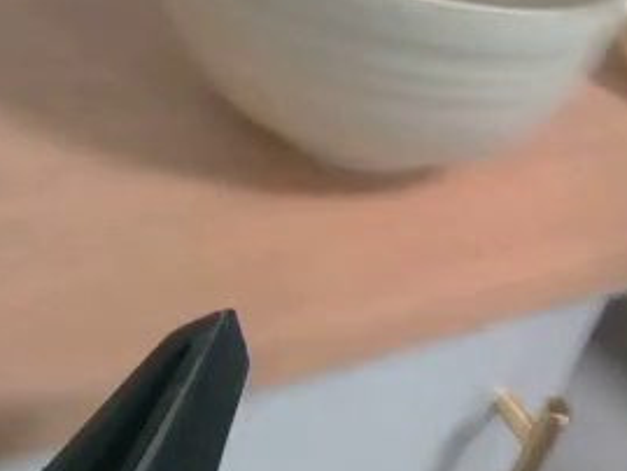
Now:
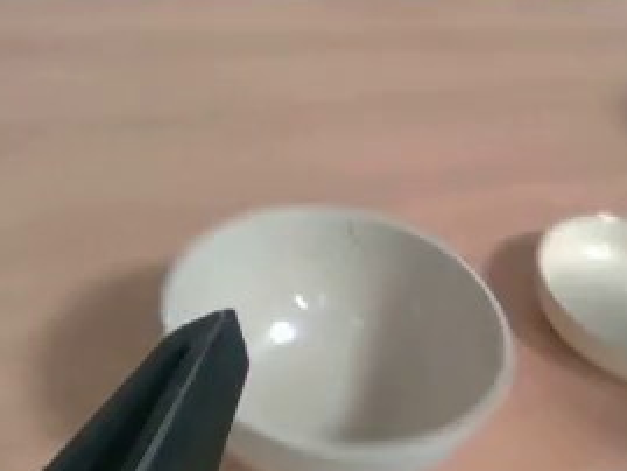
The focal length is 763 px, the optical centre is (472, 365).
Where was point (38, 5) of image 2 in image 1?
out of view
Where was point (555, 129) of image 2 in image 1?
out of view
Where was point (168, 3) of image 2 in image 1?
out of view
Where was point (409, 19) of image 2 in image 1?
out of view
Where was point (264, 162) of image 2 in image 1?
out of view
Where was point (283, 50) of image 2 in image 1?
out of view
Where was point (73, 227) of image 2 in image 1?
out of view
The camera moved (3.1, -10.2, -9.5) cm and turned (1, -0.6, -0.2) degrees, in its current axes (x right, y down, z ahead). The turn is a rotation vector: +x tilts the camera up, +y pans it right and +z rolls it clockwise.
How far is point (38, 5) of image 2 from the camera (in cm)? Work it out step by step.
Match in image 1: out of view, so can't triangulate
Depth: about 55.6 cm
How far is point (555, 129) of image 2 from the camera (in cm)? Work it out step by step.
Match in image 1: out of view, so can't triangulate
Depth: about 63.1 cm
